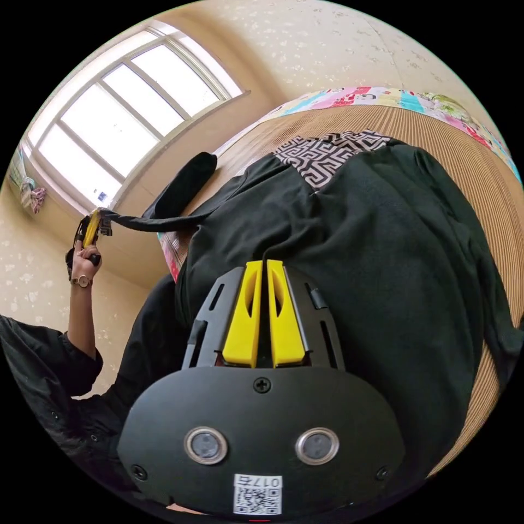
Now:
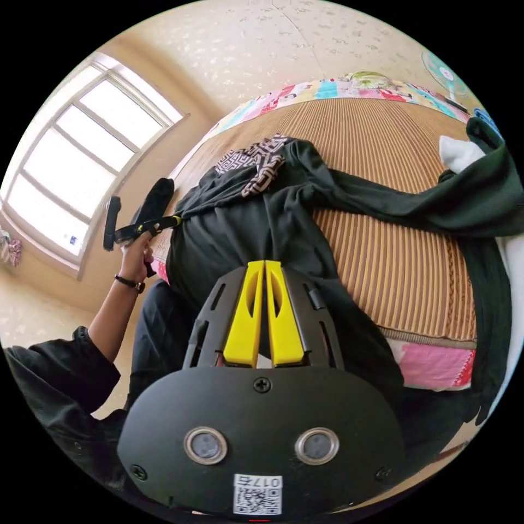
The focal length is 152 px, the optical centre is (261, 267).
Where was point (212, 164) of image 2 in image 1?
[268, 147]
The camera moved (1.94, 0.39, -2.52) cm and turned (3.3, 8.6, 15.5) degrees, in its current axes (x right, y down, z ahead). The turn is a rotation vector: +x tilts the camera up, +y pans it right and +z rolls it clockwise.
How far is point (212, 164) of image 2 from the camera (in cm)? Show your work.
Same point in image 1: (268, 147)
Lens distortion: too large to triangulate
Estimated depth ≈ 54.5 cm
